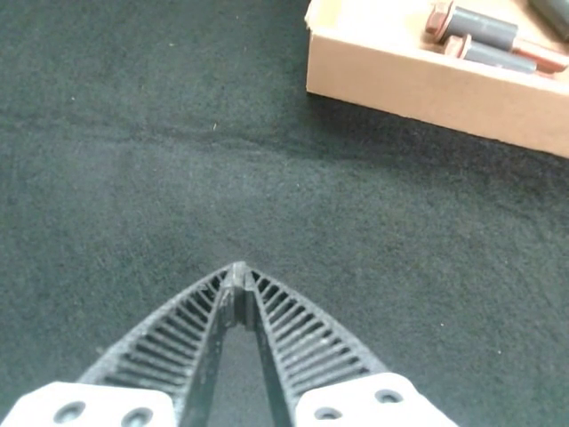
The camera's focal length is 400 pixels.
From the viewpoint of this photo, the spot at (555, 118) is 172 millimeters away.
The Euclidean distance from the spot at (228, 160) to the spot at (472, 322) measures 125 millimeters.
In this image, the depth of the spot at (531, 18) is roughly 225 millimeters.
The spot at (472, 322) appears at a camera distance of 162 millimeters.
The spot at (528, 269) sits 171 millimeters from the camera.
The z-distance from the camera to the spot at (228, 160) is 186 millimeters.
